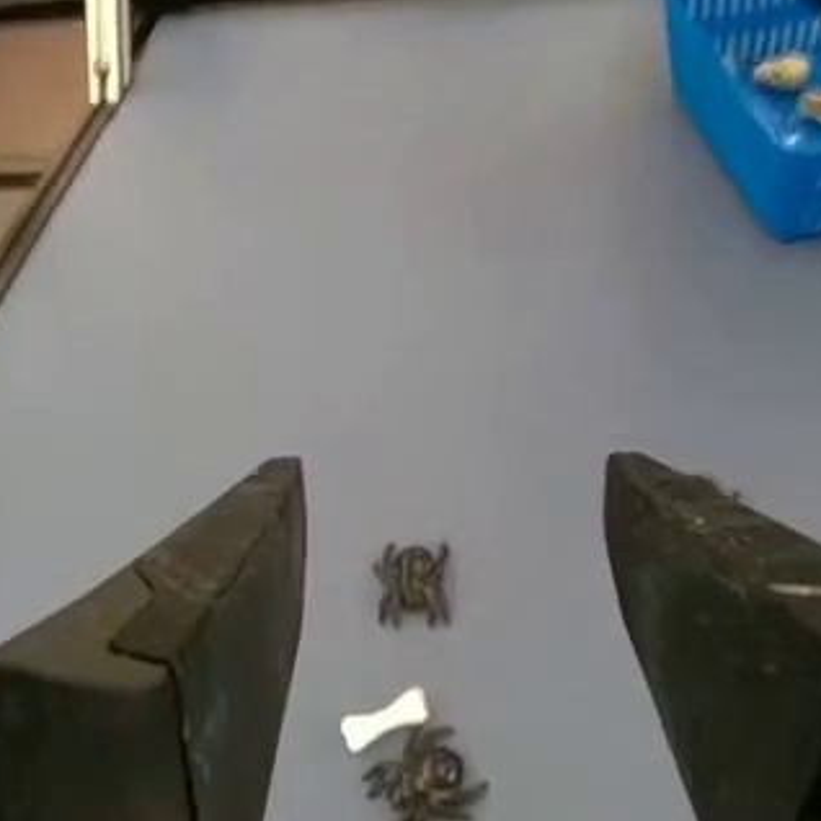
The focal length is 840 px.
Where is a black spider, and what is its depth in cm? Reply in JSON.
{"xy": [414, 574], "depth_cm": 27.4}
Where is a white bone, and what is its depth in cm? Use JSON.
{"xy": [383, 721], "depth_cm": 24.4}
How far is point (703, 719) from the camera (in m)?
0.083
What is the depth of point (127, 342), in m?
0.373
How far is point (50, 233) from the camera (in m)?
0.436
